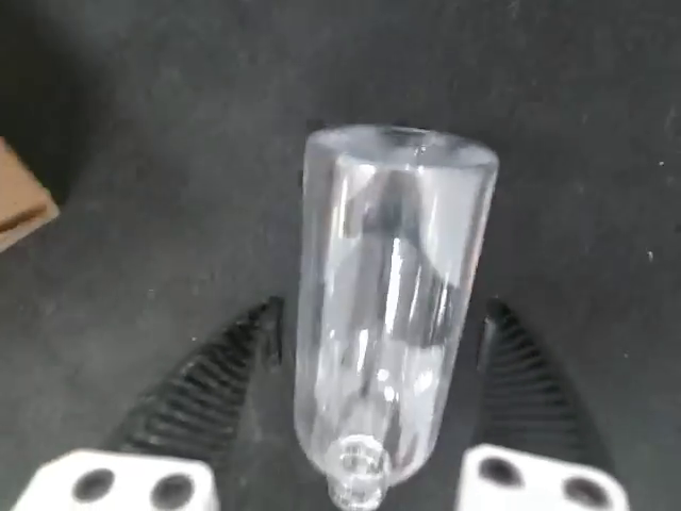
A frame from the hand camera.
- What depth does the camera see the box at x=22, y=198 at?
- Approximately 12.5 cm.
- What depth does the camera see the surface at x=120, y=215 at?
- Approximately 13.7 cm.
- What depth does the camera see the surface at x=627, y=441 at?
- Approximately 16.0 cm.
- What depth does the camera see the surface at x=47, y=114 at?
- Approximately 12.6 cm.
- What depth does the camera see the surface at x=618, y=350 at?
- Approximately 14.6 cm.
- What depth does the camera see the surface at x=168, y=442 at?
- Approximately 8.5 cm.
